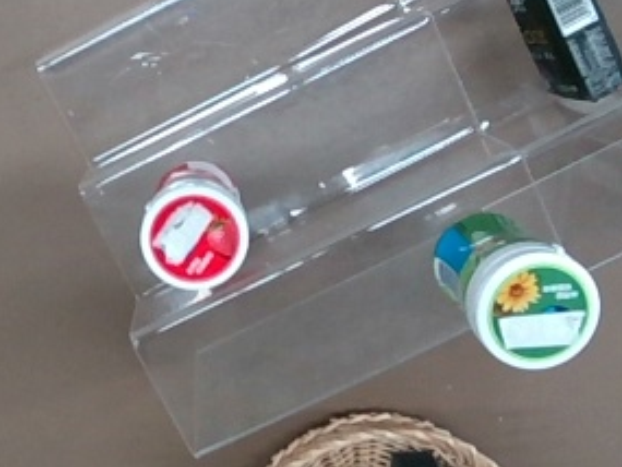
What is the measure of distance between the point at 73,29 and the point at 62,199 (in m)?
0.112

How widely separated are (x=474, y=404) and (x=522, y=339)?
0.867 ft

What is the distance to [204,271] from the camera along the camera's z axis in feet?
1.340

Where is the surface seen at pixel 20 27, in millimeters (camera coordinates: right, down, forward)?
(-185, -132, 529)

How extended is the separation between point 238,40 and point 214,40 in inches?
0.60

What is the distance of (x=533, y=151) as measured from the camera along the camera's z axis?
1.778 feet

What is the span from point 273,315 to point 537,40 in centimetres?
23.0

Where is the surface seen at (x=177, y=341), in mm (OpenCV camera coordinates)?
(-86, 69, 558)

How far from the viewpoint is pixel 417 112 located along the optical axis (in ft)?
1.869

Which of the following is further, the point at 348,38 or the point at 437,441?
the point at 437,441

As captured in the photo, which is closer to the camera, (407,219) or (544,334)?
(544,334)

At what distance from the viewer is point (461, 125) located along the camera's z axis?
0.573 meters

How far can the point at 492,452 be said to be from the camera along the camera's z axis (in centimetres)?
63.4

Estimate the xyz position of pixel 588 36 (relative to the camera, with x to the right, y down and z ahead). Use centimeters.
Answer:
(13.6, -9.8, 44.1)

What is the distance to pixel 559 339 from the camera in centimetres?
37.2

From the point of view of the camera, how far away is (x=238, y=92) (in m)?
0.548

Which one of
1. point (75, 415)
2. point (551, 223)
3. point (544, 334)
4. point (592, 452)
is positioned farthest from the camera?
point (592, 452)

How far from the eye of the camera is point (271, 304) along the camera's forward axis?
0.571 m

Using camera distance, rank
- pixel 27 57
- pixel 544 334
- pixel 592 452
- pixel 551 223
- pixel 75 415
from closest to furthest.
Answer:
pixel 544 334
pixel 551 223
pixel 27 57
pixel 75 415
pixel 592 452

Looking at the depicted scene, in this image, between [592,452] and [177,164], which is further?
[592,452]

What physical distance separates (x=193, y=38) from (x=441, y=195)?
0.186 metres

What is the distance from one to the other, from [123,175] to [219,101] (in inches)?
3.04

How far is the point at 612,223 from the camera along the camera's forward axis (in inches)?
20.49
